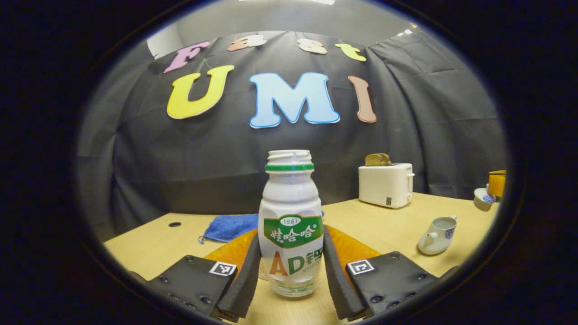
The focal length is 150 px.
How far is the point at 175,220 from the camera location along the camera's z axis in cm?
41.3

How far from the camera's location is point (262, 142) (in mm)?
509

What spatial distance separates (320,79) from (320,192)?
0.578 metres

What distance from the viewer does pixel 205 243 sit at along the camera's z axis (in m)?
0.281

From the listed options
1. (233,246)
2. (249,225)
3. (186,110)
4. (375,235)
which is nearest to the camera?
(233,246)

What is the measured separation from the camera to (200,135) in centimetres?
48.5

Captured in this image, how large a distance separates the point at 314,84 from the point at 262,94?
0.241m

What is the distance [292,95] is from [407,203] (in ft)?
2.108

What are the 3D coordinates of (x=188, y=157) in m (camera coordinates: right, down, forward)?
(-0.408, -0.033, 0.479)

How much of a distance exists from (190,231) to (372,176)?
2.244 feet

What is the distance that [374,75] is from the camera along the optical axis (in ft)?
2.009

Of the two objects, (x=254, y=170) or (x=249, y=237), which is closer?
(x=249, y=237)

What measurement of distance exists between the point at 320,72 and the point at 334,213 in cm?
71.8

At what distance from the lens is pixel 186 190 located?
1.579ft

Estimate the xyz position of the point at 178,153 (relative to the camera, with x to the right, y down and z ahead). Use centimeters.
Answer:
(-47.2, -5.2, 47.3)

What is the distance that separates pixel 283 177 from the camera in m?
0.101

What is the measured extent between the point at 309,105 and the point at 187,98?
0.560m

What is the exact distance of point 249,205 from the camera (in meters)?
0.506

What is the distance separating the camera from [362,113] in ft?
1.916

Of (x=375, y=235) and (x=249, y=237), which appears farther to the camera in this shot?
(x=375, y=235)

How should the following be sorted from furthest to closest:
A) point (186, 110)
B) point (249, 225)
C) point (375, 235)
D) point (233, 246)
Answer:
point (186, 110)
point (249, 225)
point (375, 235)
point (233, 246)

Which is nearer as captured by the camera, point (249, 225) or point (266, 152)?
point (249, 225)

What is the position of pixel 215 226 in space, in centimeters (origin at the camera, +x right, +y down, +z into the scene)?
(-20.4, 19.6, 32.2)
